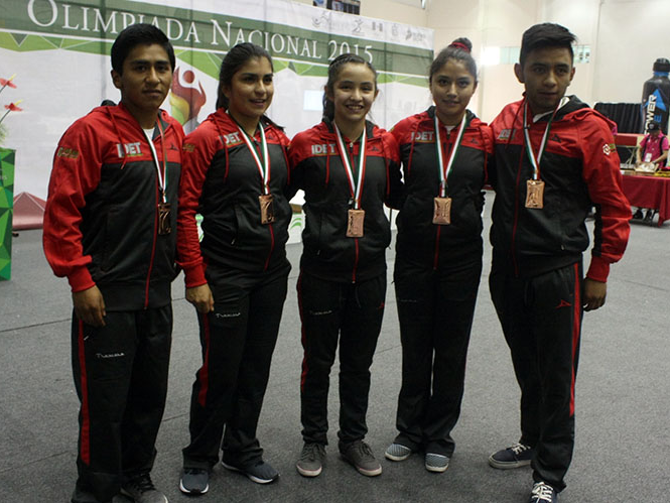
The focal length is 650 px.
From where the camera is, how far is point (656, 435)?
8.84ft

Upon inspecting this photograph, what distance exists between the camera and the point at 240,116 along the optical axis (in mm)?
2063

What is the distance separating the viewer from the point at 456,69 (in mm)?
2175

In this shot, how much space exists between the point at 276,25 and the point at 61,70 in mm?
2940

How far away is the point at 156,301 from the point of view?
1.87 meters

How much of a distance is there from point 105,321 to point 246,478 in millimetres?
818

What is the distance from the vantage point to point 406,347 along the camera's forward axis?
238 cm

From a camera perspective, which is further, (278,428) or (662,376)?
(662,376)

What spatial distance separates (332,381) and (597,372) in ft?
4.53

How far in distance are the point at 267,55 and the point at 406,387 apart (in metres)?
1.27

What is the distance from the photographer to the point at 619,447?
2588mm

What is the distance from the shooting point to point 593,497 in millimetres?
2224

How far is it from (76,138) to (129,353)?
1.99 feet

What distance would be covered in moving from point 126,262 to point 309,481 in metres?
1.02

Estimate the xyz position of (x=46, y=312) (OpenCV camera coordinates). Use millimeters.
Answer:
(-1798, 383, 4029)

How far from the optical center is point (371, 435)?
261cm

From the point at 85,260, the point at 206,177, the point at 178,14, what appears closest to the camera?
the point at 85,260

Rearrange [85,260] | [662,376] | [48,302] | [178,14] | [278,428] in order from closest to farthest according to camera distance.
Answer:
[85,260]
[278,428]
[662,376]
[48,302]
[178,14]

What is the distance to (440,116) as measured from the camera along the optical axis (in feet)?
7.36

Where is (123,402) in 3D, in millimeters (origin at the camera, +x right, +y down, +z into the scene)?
(-606, 433, 1854)

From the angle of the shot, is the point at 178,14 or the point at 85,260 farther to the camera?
the point at 178,14

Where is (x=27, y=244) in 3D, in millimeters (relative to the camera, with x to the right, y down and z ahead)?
(-2901, -67, 6092)

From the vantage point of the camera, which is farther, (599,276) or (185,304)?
(185,304)
